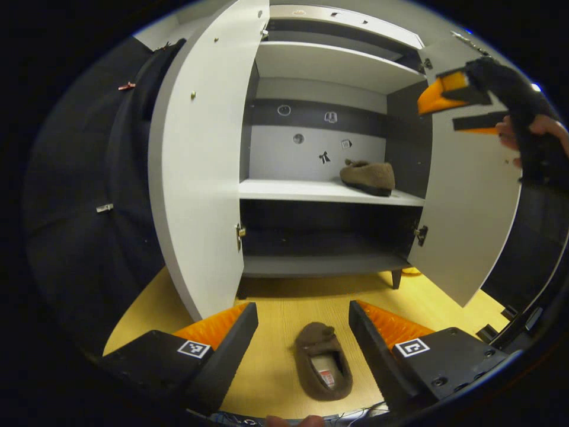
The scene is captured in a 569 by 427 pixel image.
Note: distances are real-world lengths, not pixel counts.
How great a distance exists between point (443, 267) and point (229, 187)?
506 mm

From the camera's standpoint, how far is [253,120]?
22.81 inches

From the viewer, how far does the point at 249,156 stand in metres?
0.612

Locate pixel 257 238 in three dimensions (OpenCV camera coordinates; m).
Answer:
(-0.085, 0.089, 0.584)

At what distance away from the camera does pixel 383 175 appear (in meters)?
0.379

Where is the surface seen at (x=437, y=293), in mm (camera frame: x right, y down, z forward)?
(495, 304, 418)

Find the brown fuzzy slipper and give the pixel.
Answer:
(320, 368)

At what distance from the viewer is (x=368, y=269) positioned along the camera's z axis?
42.8 cm

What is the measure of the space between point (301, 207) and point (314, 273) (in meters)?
0.307

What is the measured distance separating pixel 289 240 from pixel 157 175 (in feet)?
1.614

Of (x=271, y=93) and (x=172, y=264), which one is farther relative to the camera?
(x=271, y=93)

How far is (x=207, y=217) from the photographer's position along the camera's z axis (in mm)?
222

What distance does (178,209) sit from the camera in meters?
0.149

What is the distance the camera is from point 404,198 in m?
0.408

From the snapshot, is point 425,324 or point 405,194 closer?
point 425,324

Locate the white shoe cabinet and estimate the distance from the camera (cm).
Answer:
(203, 178), 19.8 cm

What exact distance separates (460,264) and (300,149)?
616 mm

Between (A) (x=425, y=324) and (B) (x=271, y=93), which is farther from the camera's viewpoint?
(B) (x=271, y=93)

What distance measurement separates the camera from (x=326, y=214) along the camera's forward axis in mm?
675
